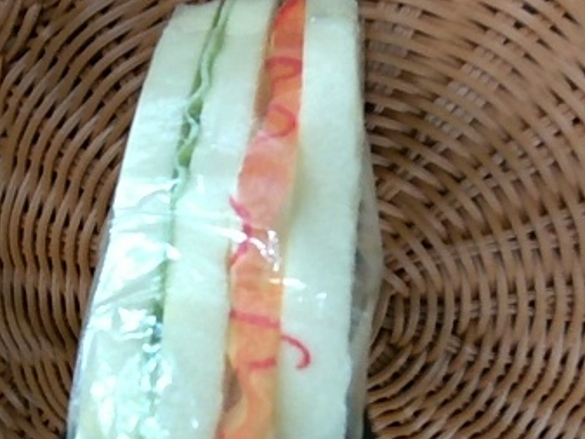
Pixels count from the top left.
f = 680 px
Point to the sandwich, then give the depth in m. It may not be in the frame, in which case answer "unknown".
Answer:
column 238, row 288, 0.12 metres
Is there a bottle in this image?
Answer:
Nope
depth of the surface at column 113, row 181
No need to be exact.
Answer:
0.20 metres
What's the depth of the surface at column 68, row 45 in this frame? No need to be exact.
Answer:
0.19 metres
